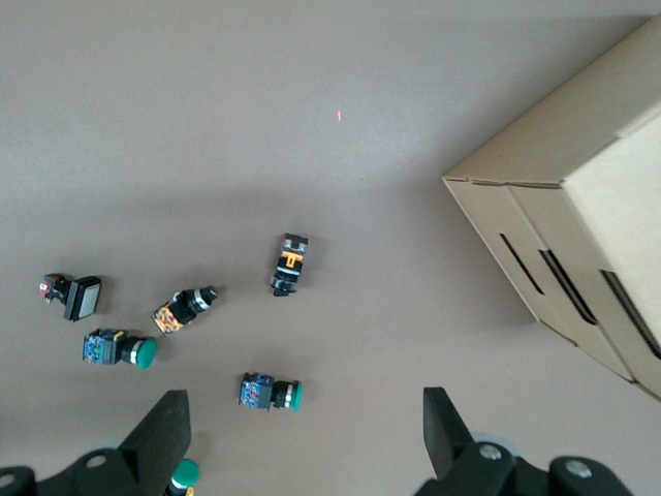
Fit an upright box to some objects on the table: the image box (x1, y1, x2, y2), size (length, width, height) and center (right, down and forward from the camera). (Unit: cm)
- small toy figure: [39, 274, 101, 321], [6.8, 4.8, 3.3], [-32.1, 5.8, 48.9] cm
- small toy figure: [271, 234, 309, 297], [7.9, 3.0, 3.7], [-5.0, 2.2, 49.2] cm
- small toy figure: [152, 286, 218, 335], [8.1, 3.7, 2.7], [-18.0, 7.1, 50.0] cm
- small toy figure: [83, 329, 157, 370], [8.6, 4.0, 3.2], [-26.2, 12.4, 50.4] cm
- small toy figure: [240, 373, 303, 412], [7.7, 3.7, 3.1], [-7.8, 18.9, 52.6] cm

